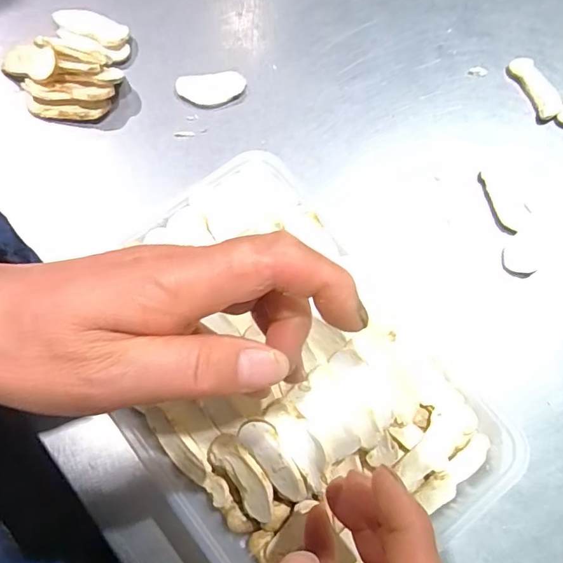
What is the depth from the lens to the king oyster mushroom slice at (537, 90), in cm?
33.8
